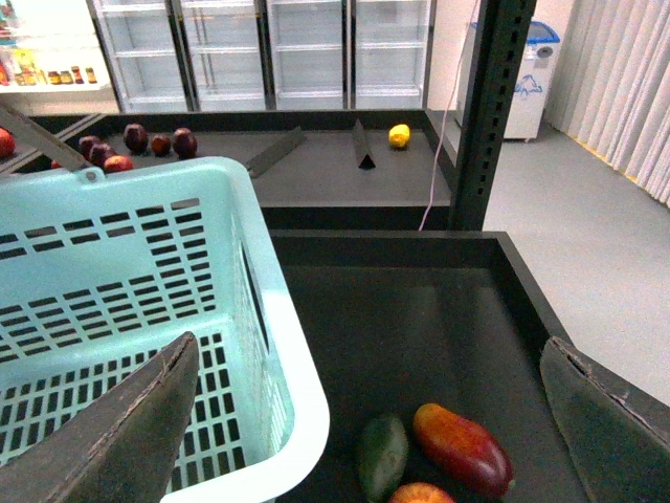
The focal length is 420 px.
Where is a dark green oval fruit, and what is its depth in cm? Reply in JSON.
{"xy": [382, 456], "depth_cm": 45.9}
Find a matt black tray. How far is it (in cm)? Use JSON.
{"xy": [419, 315], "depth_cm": 71.7}
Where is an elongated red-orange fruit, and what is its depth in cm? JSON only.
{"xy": [461, 445], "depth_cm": 46.4}
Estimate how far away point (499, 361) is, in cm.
62.9
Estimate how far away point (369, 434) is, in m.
0.484
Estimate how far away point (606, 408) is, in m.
0.078
